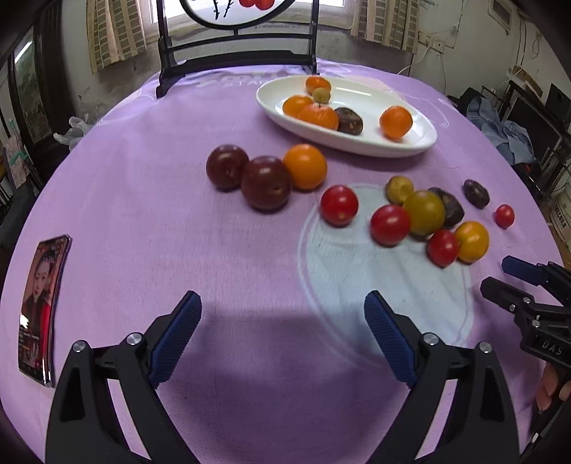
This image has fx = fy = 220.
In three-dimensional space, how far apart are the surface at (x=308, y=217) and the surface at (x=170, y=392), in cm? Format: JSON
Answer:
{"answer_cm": 16.1}
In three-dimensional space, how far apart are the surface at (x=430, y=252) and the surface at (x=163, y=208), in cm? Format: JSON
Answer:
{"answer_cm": 22.8}
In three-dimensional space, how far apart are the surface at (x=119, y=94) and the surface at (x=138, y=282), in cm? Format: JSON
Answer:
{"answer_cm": 134.6}
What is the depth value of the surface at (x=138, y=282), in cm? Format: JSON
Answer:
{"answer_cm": 13.5}
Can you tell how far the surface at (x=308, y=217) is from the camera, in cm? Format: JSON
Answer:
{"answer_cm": 17.2}
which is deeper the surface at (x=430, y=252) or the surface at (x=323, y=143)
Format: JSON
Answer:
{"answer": "surface at (x=323, y=143)"}
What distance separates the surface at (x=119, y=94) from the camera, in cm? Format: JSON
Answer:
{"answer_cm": 79.1}
